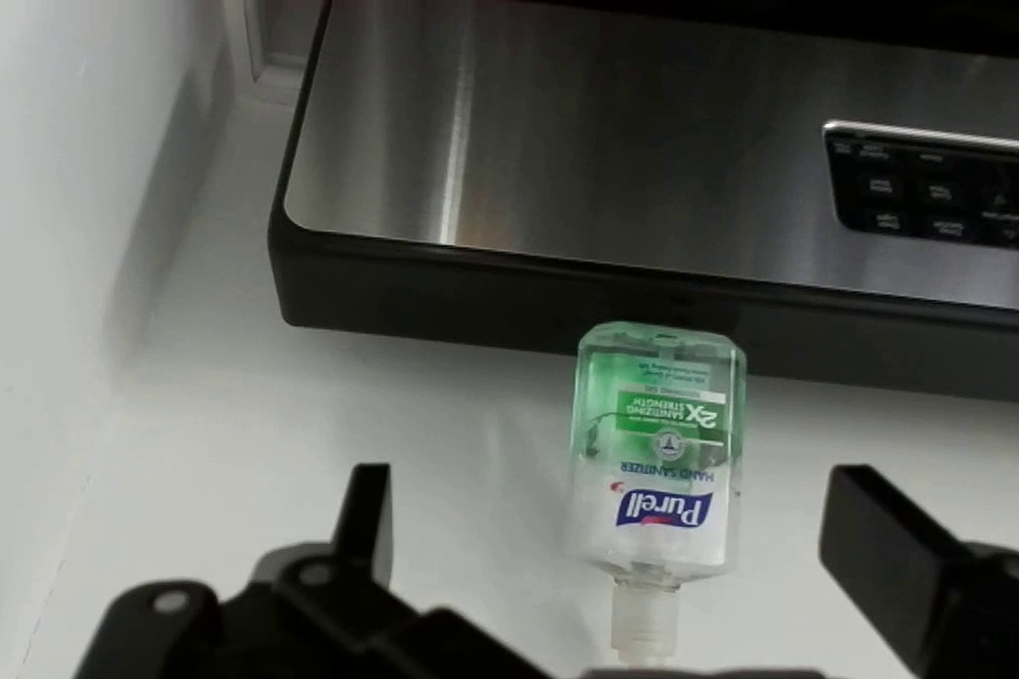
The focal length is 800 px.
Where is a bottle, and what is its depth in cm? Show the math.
Location: (658, 450)
Edges: (568, 490), (737, 500)
Size in the image = sqrt((737 - 568)^2 + (500 - 490)^2) = 169 px
Actual size: about 7.0 cm
Distance from the camera = focal length * actual size / size in the image = 800 * 7.0 / 169 = 33.1 cm
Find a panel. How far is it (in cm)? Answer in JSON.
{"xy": [629, 166], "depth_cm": 36.8}
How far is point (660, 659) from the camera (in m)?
0.334
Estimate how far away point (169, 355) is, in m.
0.429
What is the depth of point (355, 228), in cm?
33.9
